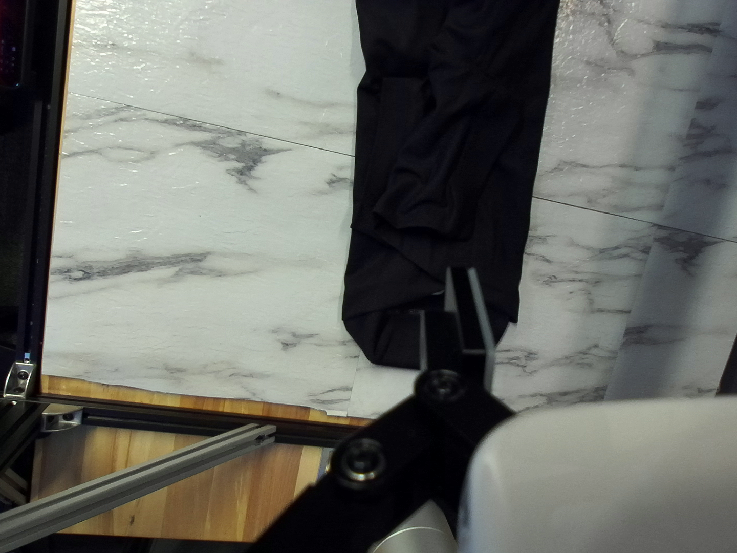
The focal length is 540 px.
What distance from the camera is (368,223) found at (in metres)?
0.538

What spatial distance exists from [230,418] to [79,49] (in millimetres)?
376

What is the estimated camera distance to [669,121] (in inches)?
22.50

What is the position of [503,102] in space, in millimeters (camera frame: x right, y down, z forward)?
(134, -172, 528)

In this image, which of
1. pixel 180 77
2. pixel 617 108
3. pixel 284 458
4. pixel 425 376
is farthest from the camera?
pixel 284 458

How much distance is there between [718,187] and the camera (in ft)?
1.960

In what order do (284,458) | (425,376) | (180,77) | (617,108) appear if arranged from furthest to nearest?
1. (284,458)
2. (617,108)
3. (180,77)
4. (425,376)

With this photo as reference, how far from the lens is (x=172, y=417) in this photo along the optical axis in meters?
0.567

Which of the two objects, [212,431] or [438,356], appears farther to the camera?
[212,431]

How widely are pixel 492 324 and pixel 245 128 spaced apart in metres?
0.328

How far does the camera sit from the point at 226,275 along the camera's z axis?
0.546 m

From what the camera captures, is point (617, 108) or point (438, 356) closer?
point (438, 356)

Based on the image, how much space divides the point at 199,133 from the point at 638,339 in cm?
53.6

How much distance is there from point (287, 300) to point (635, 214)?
1.297 ft

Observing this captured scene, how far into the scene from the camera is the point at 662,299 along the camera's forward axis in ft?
2.037

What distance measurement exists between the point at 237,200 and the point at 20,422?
0.278 metres

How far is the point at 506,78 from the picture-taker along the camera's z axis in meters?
0.524

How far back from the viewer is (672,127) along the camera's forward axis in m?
0.574

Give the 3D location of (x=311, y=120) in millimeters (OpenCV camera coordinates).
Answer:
(-54, -150, 523)

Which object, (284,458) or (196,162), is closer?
(196,162)

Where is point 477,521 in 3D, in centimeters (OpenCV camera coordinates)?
(1.4, 3.2, 6.9)

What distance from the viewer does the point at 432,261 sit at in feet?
1.777

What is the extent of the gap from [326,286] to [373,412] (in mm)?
156
